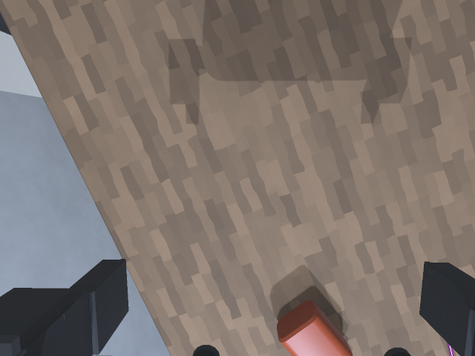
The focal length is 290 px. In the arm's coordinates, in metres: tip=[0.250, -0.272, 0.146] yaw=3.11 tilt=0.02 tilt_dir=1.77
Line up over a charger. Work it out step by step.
Charger: at (310, 333)
Where the gripper would land: (257, 203)
Gap right in the image ≈ 0.039 m
Gap up in the image ≈ -0.092 m
Image right, in the arm's axes = (cos(yaw), sin(yaw)) = (cos(3.11), sin(3.11)) = (-1.000, 0.032)
Image up, in the arm's axes = (-sin(yaw), cos(yaw)) = (-0.032, -1.000)
Move = gap right × image right + gap up × image up = 0.039 × (-1.000, 0.032) + (-0.092) × (-0.032, -1.000) = (-0.036, 0.093) m
New position = tip + move = (0.250, -0.272) + (-0.036, 0.093) = (0.214, -0.179) m
Length of the move = √((-0.036)² + 0.093²) = 0.100 m
Lined up already (within 0.02 m)? 0.100 ≥ 0.02, so no
